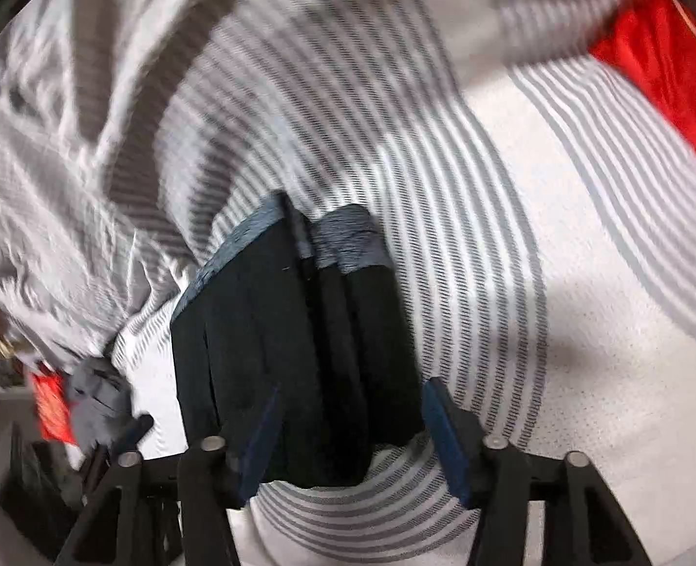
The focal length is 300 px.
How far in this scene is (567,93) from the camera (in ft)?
0.528

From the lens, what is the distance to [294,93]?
20.7 centimetres

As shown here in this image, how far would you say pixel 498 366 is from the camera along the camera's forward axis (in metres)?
0.162

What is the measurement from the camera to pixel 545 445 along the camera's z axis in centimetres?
13.5

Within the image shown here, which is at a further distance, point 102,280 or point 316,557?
point 102,280

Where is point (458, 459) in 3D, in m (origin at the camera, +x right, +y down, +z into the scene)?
(0.031, 0.049, 0.070)

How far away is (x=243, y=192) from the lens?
0.280m

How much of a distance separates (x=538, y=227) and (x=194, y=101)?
280 millimetres

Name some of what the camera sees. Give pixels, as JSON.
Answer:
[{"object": "grey garment", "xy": [97, 391]}, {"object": "folded pants", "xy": [291, 345]}]

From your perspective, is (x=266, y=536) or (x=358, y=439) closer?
(x=358, y=439)

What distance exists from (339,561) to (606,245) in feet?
1.099

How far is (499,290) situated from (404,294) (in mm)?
65

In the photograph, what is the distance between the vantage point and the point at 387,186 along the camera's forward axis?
0.233 meters

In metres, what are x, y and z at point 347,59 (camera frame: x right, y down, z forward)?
(-0.002, -0.175, 0.187)

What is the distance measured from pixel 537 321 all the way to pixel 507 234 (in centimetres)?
5.9

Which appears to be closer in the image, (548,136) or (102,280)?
(548,136)

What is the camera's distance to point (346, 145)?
24.2cm

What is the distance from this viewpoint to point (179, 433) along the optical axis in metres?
0.364
